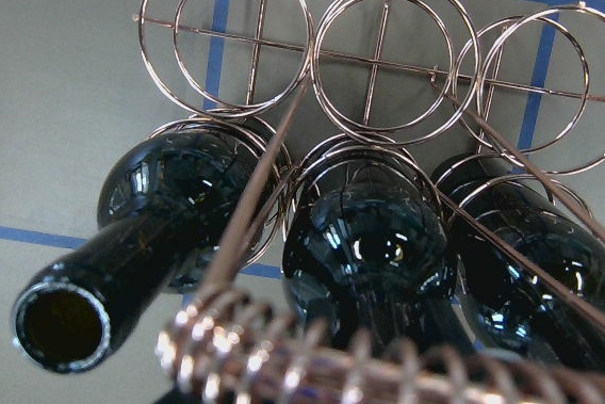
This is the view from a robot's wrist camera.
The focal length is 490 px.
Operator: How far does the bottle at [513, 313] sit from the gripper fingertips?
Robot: about 85 millimetres
